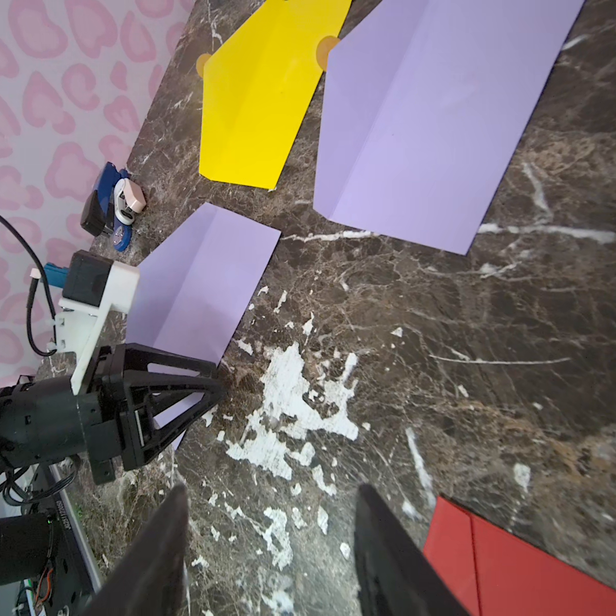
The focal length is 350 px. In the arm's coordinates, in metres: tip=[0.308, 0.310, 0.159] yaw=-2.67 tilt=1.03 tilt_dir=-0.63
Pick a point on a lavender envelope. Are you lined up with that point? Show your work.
Lavender envelope: at (438, 71)
Going straight down, the gripper lands at: (421, 488)
Error right in the picture ≈ 0.060 m
Error up in the picture ≈ 0.269 m
Picture right, in the arm's axes = (cos(yaw), sin(yaw)) = (cos(-2.67), sin(-2.67)) = (-0.891, -0.454)
Picture up, in the arm's axes = (-sin(yaw), cos(yaw)) = (0.454, -0.891)
Move = error right × picture right + error up × picture up = 0.060 × (-0.891, -0.454) + 0.269 × (0.454, -0.891) = (0.069, -0.267) m
Target = tip + move = (0.308, 0.310) + (0.069, -0.267) = (0.377, 0.043) m
Distance to move = √(0.069² + (-0.267)²) = 0.276 m
Lined up (within 0.02 m)? 0.276 ≥ 0.02, so no
